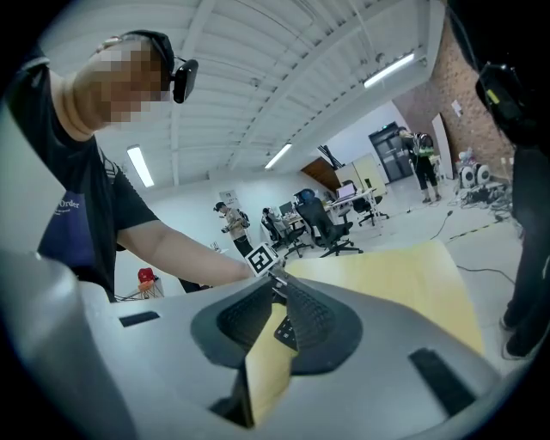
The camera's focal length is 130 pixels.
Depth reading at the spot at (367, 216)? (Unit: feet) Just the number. 8.2
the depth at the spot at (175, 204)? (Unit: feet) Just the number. 9.2
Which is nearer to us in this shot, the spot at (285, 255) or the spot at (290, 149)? spot at (285, 255)
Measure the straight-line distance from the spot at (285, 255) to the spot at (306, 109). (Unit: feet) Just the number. 11.1
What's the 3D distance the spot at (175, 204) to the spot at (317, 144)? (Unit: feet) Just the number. 14.5
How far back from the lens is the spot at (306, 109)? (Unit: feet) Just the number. 7.9
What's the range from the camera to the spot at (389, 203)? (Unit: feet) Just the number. 9.7
